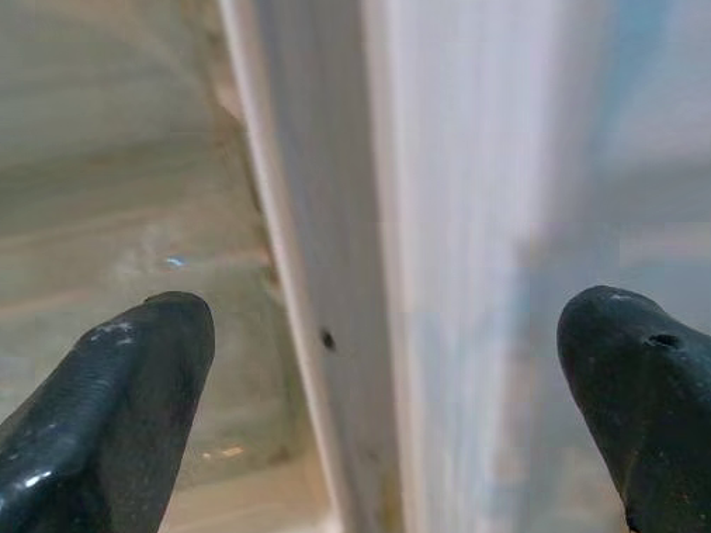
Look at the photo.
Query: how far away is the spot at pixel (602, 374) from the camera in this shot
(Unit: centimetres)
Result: 8.6 cm
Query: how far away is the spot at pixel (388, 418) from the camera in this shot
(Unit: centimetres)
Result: 27.5 cm
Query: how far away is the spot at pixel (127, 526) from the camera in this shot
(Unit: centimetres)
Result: 6.7 cm
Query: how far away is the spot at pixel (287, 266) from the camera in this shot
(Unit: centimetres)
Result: 24.5 cm
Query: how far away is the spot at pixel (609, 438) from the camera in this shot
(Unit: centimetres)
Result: 8.4 cm
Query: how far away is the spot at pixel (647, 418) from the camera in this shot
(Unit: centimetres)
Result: 7.5 cm
